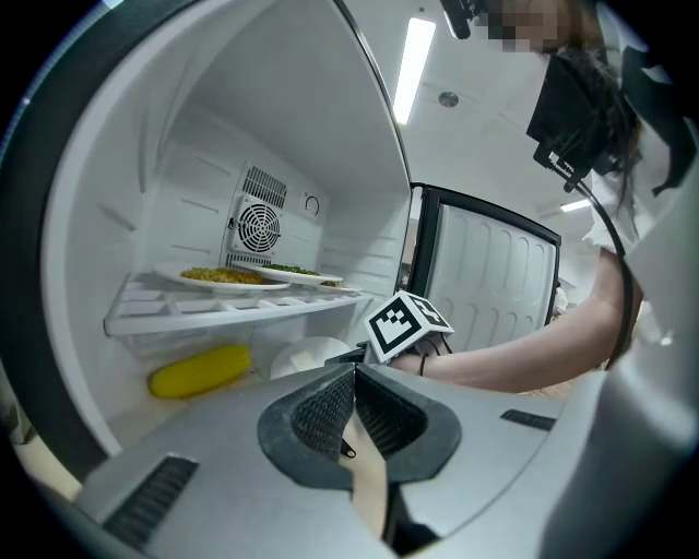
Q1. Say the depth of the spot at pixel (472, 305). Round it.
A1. 0.30 metres

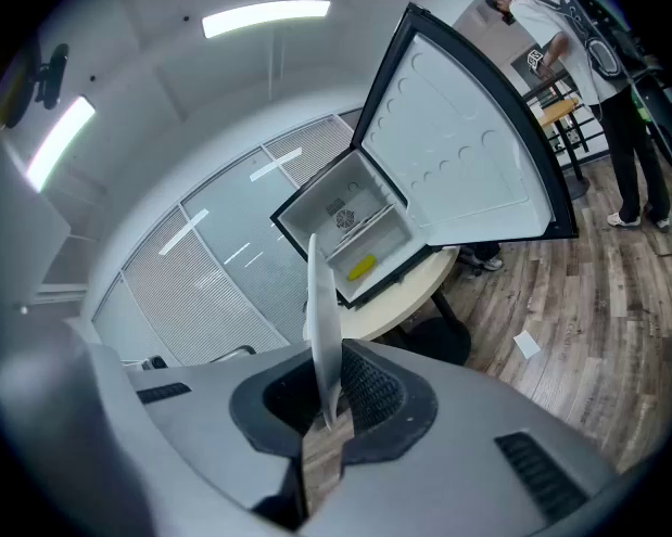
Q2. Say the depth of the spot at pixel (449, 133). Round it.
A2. 0.21 metres

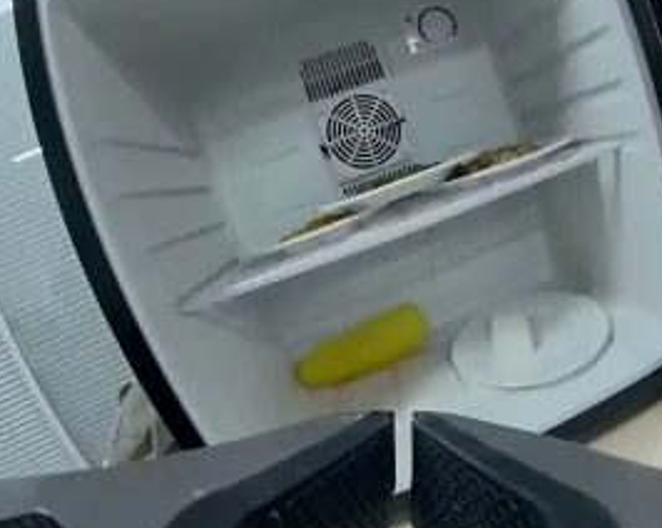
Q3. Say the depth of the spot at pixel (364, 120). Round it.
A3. 0.39 metres

